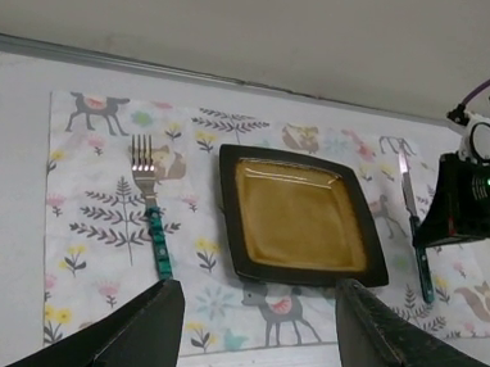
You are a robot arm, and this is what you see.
- Where is the placemat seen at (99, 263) left-right relative to the gripper fingers, and how far? Reply in plain English.
- The TCP must translate sideways to align with the placemat, by 16.6 cm to the left.
- What's the remaining forward stroke to the placemat? Reply in plain English.
- Only counting the approach direction, the placemat is forward of the fingertip plane by 20.5 cm.
